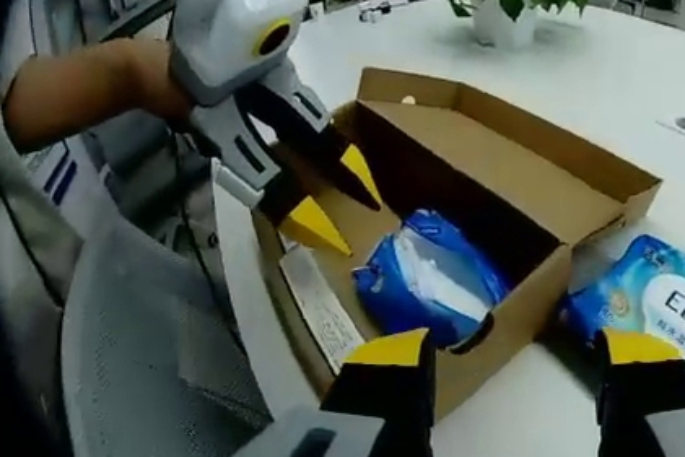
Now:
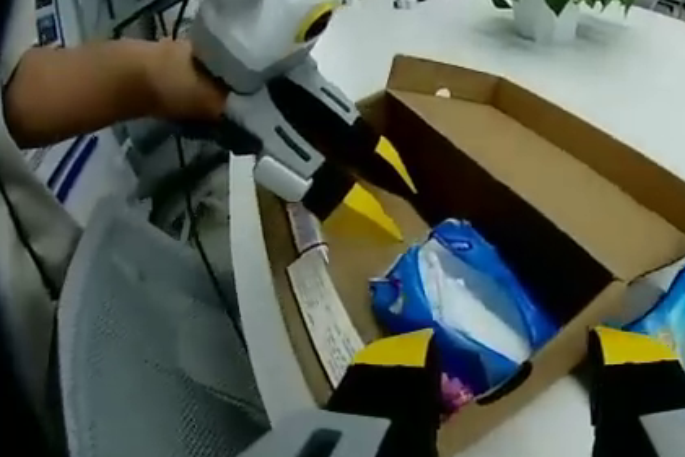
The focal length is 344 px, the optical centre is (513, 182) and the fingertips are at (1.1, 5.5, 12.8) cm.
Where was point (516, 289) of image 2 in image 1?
[479, 262]
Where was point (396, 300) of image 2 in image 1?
[376, 281]
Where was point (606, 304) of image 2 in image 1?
[555, 266]
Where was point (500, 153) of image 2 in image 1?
[464, 151]
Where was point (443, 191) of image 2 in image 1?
[413, 185]
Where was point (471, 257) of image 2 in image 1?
[440, 240]
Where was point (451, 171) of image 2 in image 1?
[420, 168]
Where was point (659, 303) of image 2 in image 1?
[612, 269]
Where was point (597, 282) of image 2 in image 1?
[547, 247]
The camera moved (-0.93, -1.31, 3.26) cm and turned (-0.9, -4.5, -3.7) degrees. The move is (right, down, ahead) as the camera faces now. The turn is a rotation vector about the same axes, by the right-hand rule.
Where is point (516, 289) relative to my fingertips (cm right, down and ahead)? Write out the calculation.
In image 1: (479, 262)
Lens distortion: small
Without the rotation = (479, 262) rotated by (0.9, 4.5, 3.7) degrees = (501, 254)
Parallax in y = 254 - 289 = -35 px
Pixels from centre = 254 - 182 = 72 px
Depth = (focal length × move down - pixels from centre × move ahead) / parallax = (344 × (-1.31) - 72 × 3.26) / (-35) = (-450.64 - 234.72) / (-35) = -685.36 / (-35) = 19.6 cm
Right of the camera ≈ 0.2 cm
Down from the camera ≈ 6.3 cm
Offset = (right, down, depth) - fingertips = (0.2, 6.3, 19.6) - (1.1, 5.5, 12.8) = (-0.9, 0.8, 6.8) cm
Between the fingers? no
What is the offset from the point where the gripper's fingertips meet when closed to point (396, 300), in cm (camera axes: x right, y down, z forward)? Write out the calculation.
In image 1: (376, 281)
Lens distortion: significant, but it mostly cancels in the depth
Without the rotation = (376, 281) rotated by (0.9, 4.5, 3.7) degrees = (401, 265)
Parallax in y = 265 - 300 = -35 px
Pixels from centre = 265 - 182 = 83 px
Depth = (focal length × move down - pixels from centre × move ahead) / parallax = (344 × (-1.31) - 83 × 3.26) / (-35) = (-450.64 - 270.58) / (-35) = -721.22 / (-35) = 20.6 cm
Right of the camera ≈ -7.6 cm
Down from the camera ≈ 7.7 cm
Offset = (right, down, depth) - fingertips = (-7.6, 7.7, 20.6) - (1.1, 5.5, 12.8) = (-8.7, 2.2, 7.8) cm
Between the fingers? no
